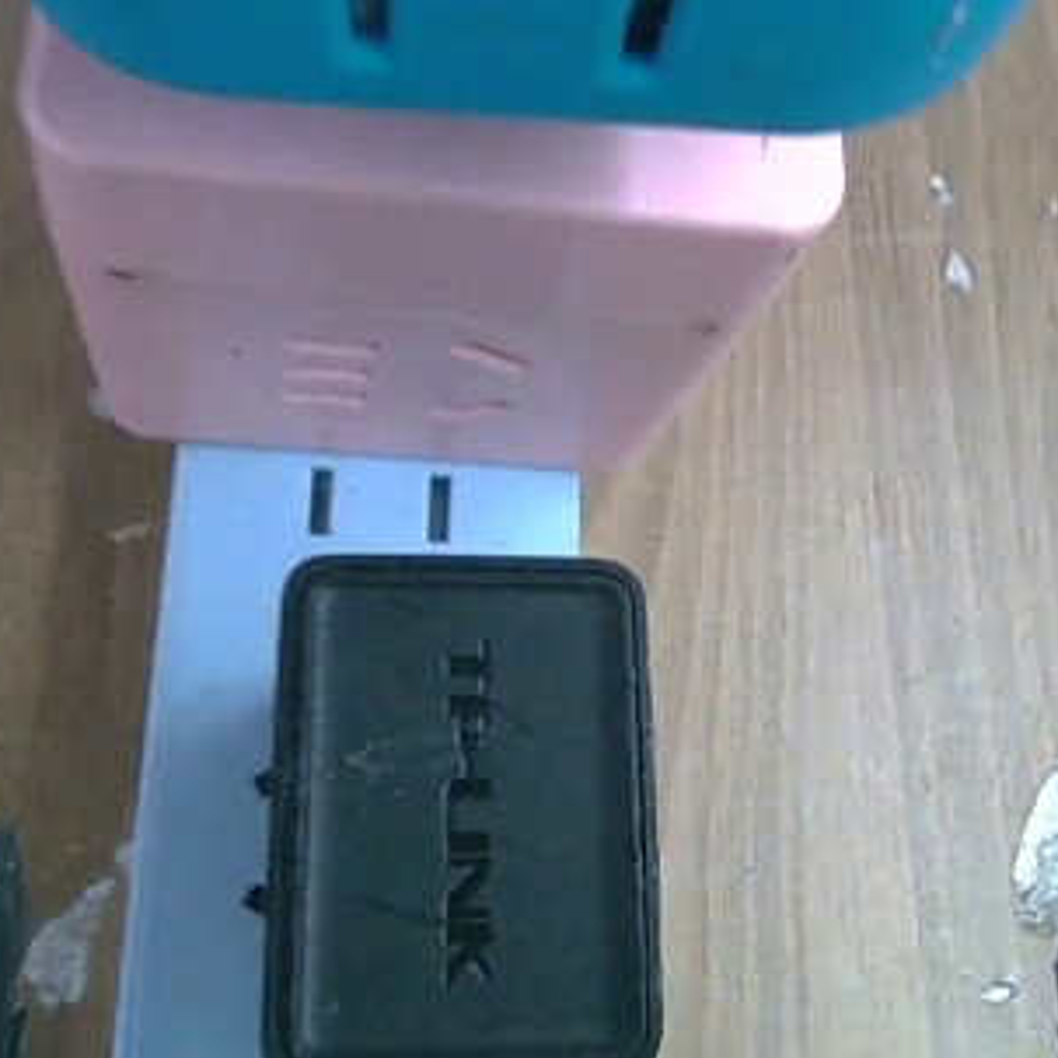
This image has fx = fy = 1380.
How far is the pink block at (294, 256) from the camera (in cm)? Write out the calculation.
True size ≈ 5.4 cm
Endpoints: (43, 217), (737, 325)
Apparent size = √((737 − 43)² + (325 − 217)²) = 702 px
Depth = focal length × true size / apparent size = 1380 × 5.4 / 702 = 10.6 cm
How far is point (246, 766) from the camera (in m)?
0.14
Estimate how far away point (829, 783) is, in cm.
17.2
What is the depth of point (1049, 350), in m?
0.20
